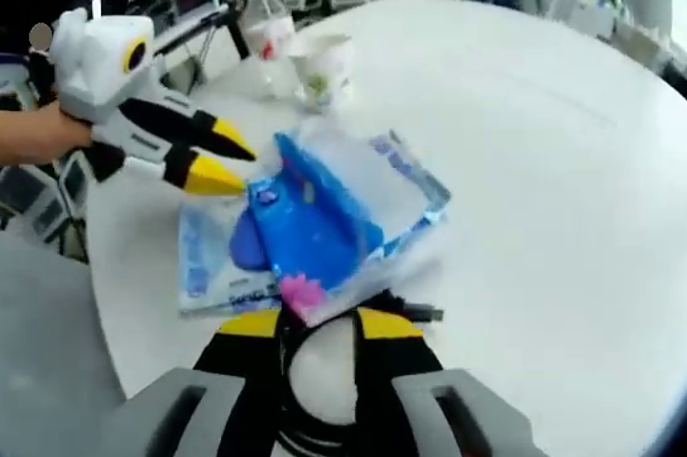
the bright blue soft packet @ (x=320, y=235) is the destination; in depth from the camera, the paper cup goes closer
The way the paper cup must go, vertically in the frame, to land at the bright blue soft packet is down.
